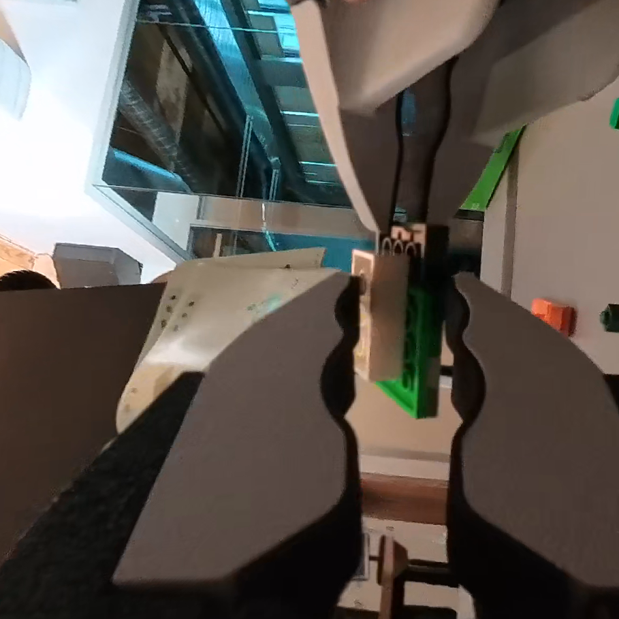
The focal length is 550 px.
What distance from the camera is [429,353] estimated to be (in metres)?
0.132

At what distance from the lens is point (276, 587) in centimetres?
6.7

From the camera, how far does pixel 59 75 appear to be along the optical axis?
3.185 metres

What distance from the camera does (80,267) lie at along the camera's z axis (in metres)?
3.951

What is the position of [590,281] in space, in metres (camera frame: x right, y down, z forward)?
(0.135, -0.013, 0.240)

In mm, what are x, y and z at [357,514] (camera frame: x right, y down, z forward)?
(8, 29, 76)

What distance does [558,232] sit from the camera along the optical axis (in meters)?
0.305

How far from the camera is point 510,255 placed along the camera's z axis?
1.471 ft

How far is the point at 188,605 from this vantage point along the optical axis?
6.4 centimetres

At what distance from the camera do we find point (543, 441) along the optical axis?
0.076 meters

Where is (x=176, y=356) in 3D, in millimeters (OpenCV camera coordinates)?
(-112, 45, 531)

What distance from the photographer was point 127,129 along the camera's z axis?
444.5 cm
